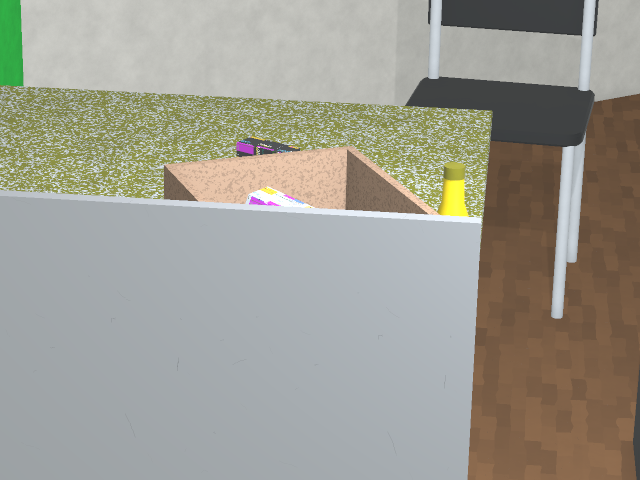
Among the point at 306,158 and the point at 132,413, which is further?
the point at 306,158

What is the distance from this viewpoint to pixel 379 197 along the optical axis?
2.747 metres

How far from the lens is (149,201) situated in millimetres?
2210

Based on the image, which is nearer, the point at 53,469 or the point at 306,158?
the point at 53,469

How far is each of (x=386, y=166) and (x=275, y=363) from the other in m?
1.108

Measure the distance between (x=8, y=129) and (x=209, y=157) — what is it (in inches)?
16.01

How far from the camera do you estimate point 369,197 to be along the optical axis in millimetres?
2784

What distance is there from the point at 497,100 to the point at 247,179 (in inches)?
73.29

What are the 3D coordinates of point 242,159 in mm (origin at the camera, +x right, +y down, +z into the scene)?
(-116, -120, 2792)

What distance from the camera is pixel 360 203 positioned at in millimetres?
2821

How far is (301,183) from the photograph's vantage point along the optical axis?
284.0 cm

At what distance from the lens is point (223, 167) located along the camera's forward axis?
278.4 centimetres

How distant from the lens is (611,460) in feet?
12.448

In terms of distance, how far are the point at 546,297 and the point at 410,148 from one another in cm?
128.9

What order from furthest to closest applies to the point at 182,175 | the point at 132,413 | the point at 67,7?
the point at 67,7
the point at 182,175
the point at 132,413

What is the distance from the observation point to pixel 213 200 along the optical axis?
9.175 feet

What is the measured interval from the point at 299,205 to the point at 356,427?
0.458 metres

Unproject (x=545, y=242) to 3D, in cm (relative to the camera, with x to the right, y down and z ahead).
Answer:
(59.8, 0.7, 496.0)

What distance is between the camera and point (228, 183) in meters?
2.796

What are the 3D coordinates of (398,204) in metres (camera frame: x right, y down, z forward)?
(0.113, -0.051, 2.682)

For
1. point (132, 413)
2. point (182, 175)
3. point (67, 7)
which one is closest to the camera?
point (132, 413)

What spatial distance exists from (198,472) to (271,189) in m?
0.501

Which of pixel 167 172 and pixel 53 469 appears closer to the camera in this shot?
pixel 53 469
